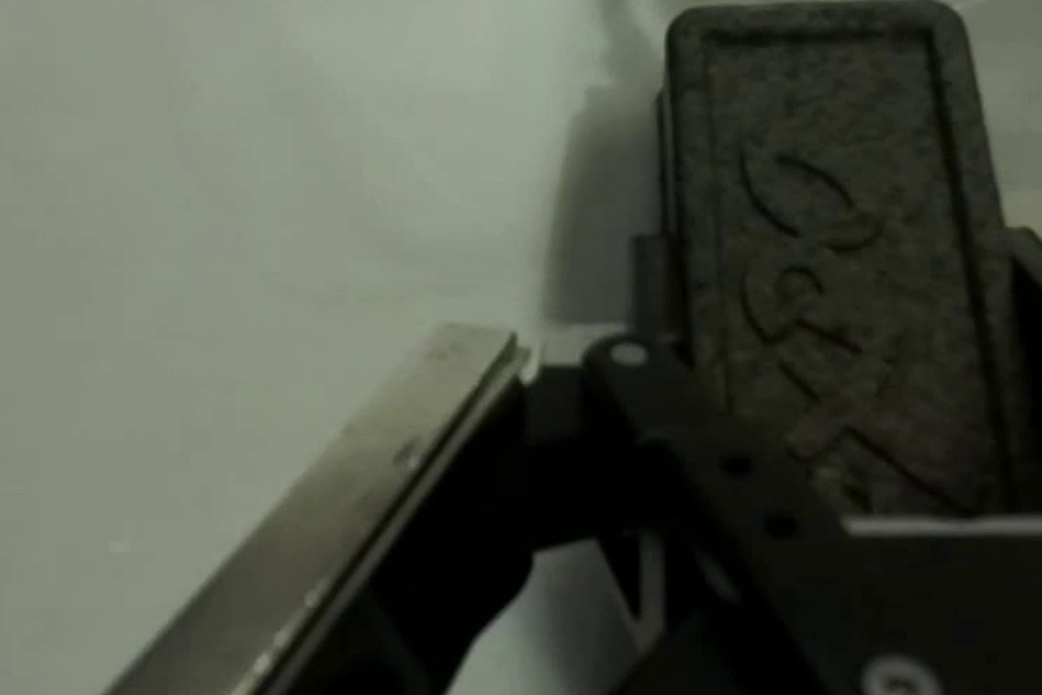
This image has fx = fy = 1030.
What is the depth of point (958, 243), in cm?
15.2
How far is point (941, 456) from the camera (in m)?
0.136
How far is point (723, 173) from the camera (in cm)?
15.6
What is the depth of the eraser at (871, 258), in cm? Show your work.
Real size ≈ 5.1 cm
Endpoints: (670, 295), (1006, 234)
Apparent size = √((1006 − 670)² + (295 − 234)²) = 341 px
Distance from the camera = focal length × real size ÷ apparent size = 1030 × 5.1 ÷ 341 = 15.4 cm
